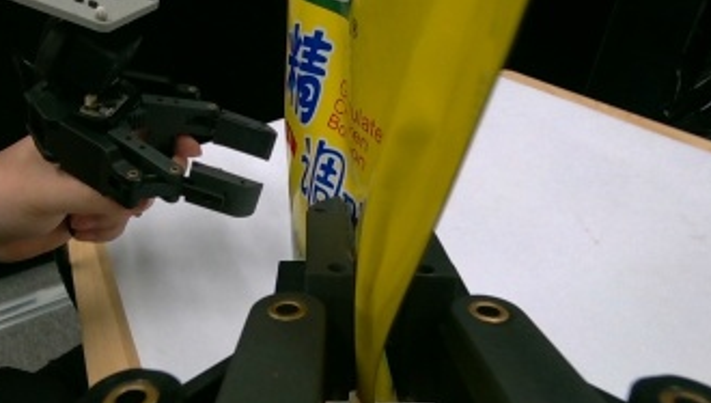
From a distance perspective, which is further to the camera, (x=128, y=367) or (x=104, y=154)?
(x=128, y=367)

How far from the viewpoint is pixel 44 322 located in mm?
1108

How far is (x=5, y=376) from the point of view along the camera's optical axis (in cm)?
32.5

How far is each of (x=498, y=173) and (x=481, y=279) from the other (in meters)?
0.14

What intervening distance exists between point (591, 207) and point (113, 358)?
36.7 centimetres

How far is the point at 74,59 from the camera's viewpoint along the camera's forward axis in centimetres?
22.9

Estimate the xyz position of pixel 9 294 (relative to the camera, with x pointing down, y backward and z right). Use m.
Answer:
(0.251, -1.188, -0.938)

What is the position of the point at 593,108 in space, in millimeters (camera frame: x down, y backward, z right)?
(-99, -524, 254)

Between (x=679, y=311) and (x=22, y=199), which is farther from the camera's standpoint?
(x=679, y=311)

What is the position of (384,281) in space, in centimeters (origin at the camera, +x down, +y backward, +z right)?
(1.2, -7.2, 0.4)

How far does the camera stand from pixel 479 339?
68 mm

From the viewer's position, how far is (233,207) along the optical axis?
255 millimetres

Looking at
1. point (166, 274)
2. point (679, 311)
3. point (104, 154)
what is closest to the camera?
point (104, 154)

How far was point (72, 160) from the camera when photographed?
23.4 cm

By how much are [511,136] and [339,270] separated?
439mm

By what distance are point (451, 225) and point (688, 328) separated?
0.16m

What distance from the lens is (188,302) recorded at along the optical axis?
318mm

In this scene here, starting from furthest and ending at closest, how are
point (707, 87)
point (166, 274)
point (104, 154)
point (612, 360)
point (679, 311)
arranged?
point (707, 87) > point (166, 274) > point (679, 311) > point (612, 360) > point (104, 154)

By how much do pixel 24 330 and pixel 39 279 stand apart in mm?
197

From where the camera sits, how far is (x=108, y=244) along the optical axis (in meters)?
0.37

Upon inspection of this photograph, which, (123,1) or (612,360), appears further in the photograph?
(612,360)

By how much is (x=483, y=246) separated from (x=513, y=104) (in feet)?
0.83

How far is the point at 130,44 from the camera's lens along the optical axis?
0.801ft
